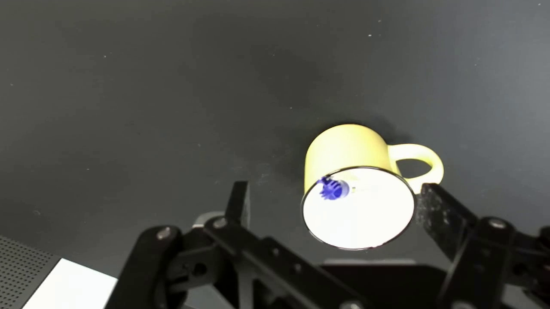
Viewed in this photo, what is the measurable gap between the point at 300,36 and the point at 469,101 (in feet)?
0.556

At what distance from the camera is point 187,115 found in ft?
1.067

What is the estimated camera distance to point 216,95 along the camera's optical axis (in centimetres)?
31.0

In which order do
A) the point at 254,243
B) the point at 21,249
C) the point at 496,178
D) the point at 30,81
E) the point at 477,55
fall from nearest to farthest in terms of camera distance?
the point at 254,243
the point at 477,55
the point at 30,81
the point at 496,178
the point at 21,249

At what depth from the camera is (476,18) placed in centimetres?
25.8

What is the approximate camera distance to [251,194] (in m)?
0.378

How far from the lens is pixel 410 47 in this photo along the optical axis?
273 millimetres

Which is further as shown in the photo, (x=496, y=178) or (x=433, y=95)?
(x=496, y=178)

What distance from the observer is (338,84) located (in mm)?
296

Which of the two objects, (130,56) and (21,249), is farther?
(21,249)

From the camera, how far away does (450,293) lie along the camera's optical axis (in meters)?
0.073

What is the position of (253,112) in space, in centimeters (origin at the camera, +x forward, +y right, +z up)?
(31.8, -2.4, 4.4)

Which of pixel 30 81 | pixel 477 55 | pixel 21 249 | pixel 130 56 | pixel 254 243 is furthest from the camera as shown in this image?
pixel 21 249

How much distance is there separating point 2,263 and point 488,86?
3.367 feet

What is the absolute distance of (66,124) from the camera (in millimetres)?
342

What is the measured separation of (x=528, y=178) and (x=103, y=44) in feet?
1.477

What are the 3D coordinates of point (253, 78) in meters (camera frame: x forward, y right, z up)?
(0.299, -0.022, 0.074)

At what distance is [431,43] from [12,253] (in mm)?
998

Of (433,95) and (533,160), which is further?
(533,160)

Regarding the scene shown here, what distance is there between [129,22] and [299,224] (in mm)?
287

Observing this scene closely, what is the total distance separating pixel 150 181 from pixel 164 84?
0.424 ft

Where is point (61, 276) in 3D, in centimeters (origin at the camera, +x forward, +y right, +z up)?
(80.4, -54.8, -30.6)

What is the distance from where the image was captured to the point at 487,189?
0.350m
